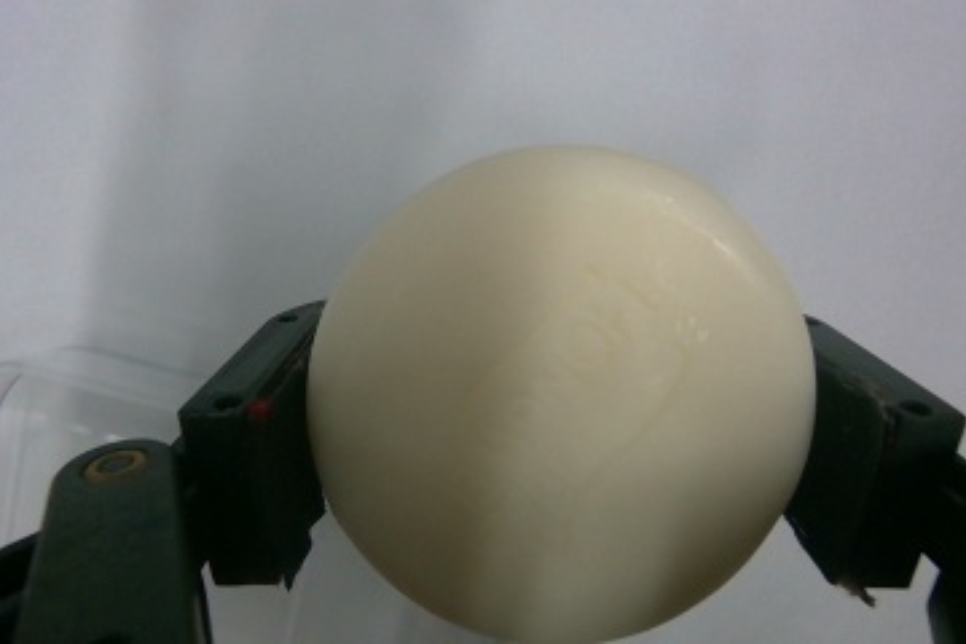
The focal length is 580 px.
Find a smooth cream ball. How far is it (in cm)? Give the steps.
Pixel: (562, 382)
Edge pixels: (309, 394), (814, 394)
Apparent size = 814 - 309 = 505 px
Real size ≈ 6.4 cm
Distance = focal length · real size / apparent size = 580 · 6.4 / 505 = 7.4 cm
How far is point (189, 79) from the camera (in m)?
0.130
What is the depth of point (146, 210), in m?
0.134
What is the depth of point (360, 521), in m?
0.076
